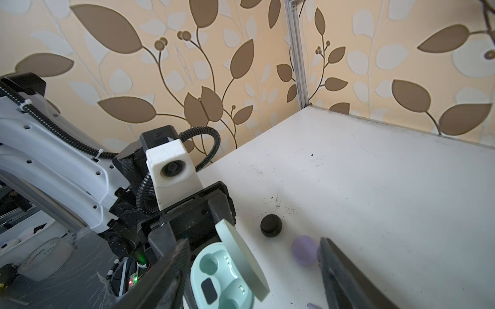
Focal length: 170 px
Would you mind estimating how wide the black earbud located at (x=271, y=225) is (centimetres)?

4.8

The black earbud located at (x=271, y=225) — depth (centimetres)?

38.0

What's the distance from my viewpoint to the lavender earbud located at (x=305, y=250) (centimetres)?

32.1

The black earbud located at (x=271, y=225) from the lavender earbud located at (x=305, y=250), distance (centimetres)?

8.4

